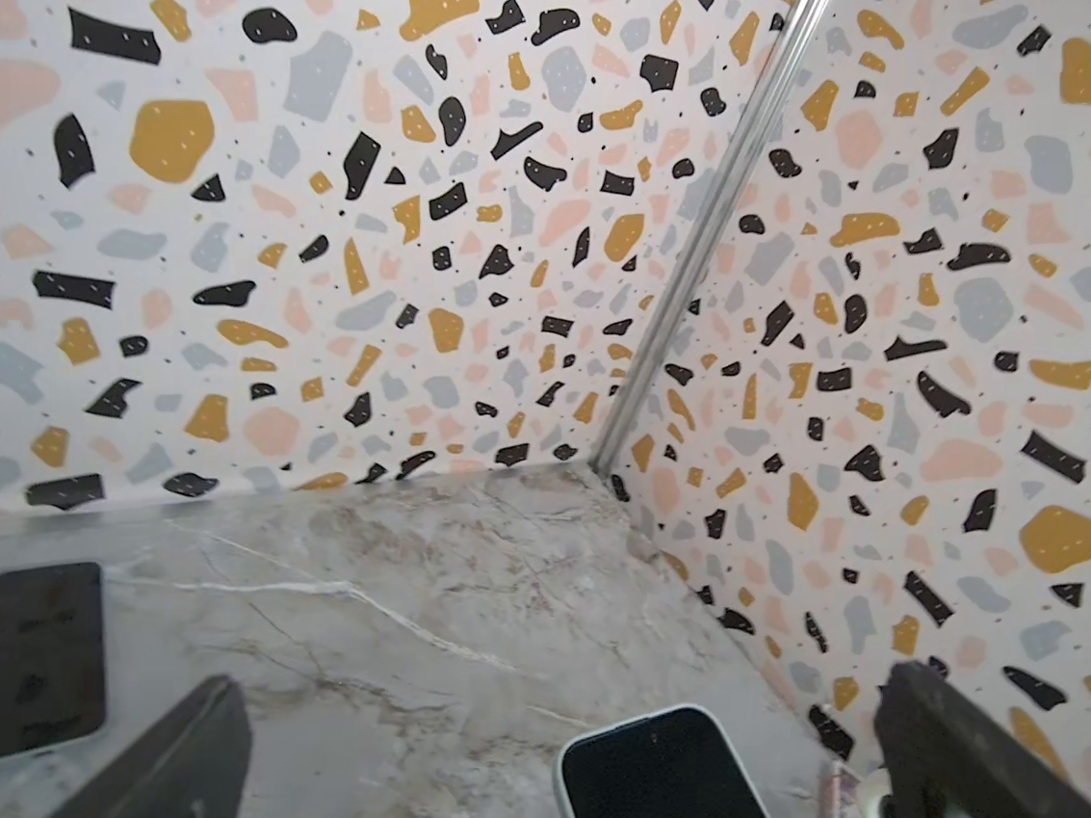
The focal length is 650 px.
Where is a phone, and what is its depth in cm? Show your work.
Position in the image: (44, 622)
Endpoints: (35, 568), (41, 749)
Size in pixels = √((41 - 35)² + (749 - 568)²) = 181 px
Real size ≈ 13.7 cm
Depth = focal length · real size / size in pixels = 650 · 13.7 / 181 = 49.2 cm
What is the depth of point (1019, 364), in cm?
64.8
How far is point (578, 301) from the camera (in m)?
0.836
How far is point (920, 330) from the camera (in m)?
0.714
